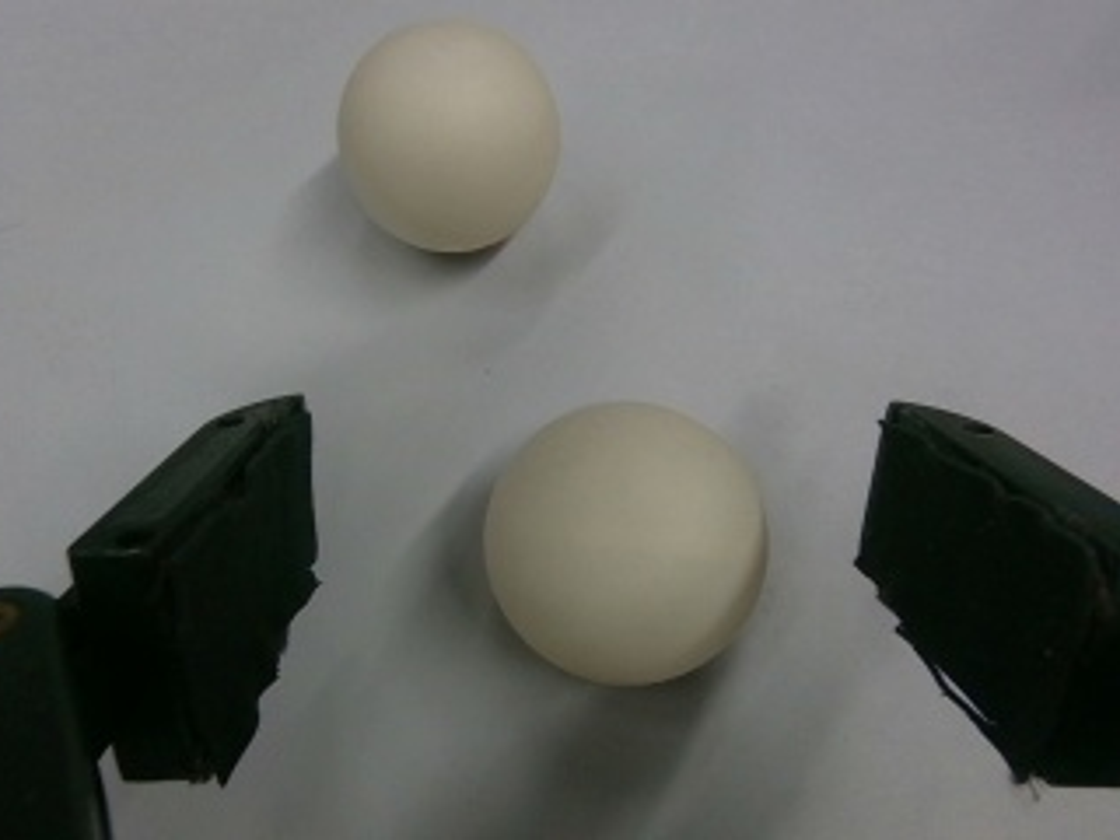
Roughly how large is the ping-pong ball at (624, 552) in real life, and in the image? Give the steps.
True span ≈ 3.8 cm
Edges: (624, 404), (624, 684)
Span in pixels = 684 - 404 = 280 px
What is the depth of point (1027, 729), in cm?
6.9
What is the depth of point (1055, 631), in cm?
6.6
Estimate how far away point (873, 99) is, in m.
0.172
